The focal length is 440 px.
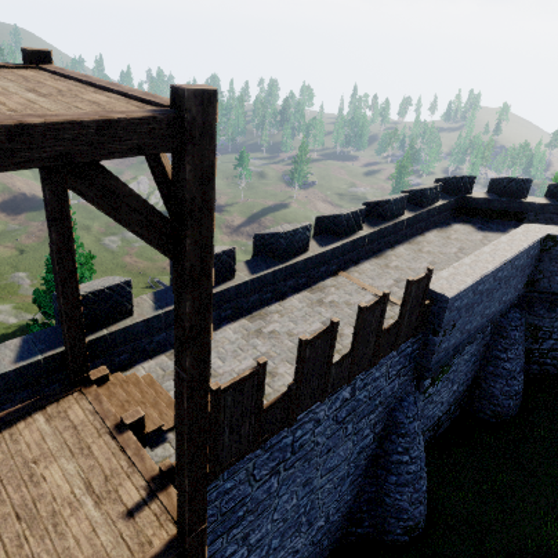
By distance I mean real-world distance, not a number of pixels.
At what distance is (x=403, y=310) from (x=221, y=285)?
4.80m

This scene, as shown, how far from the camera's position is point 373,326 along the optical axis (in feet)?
34.9

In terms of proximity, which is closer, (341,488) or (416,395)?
(341,488)

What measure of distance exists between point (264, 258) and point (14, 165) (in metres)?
10.6

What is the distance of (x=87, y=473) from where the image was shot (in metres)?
7.30

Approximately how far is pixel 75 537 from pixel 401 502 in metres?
11.4

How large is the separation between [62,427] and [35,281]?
63160mm

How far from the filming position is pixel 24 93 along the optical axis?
4051 millimetres

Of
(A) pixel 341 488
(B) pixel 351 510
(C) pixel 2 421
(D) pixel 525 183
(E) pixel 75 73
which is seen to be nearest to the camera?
(E) pixel 75 73

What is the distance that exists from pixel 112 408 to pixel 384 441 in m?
9.22

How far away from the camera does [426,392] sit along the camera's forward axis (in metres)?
16.1

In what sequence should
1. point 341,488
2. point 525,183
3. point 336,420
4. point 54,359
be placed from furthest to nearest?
point 525,183
point 341,488
point 336,420
point 54,359

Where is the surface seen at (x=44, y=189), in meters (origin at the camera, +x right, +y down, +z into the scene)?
(-3.65, -1.42, 6.82)

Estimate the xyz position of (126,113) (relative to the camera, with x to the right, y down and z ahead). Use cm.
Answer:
(-117, -128, 330)

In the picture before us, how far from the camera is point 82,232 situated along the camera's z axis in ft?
259

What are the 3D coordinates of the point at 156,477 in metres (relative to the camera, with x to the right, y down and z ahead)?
(-1.92, 3.10, 7.28)

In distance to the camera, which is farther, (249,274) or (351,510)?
(351,510)

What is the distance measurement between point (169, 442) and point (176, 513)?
6.72 ft

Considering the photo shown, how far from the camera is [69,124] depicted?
9.85ft

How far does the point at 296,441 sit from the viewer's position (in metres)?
10.3

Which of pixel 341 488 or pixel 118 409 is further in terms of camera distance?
pixel 341 488

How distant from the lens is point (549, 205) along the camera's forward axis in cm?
2097

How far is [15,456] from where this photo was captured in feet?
24.4
